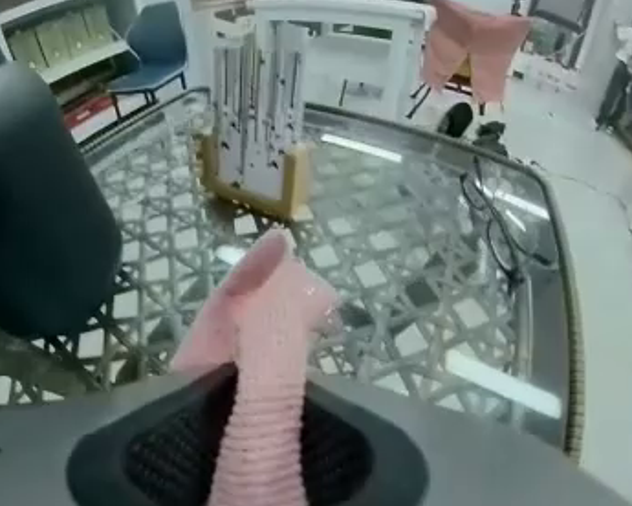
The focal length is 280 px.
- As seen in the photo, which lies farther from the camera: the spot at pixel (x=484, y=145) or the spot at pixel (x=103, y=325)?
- The spot at pixel (x=484, y=145)
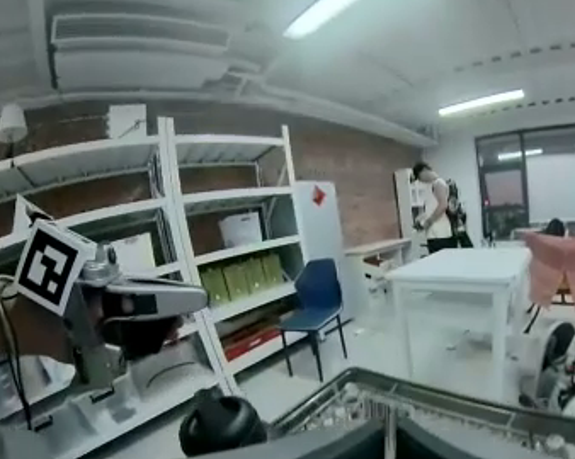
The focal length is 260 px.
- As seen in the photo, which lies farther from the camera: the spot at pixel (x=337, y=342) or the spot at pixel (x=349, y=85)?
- The spot at pixel (x=349, y=85)
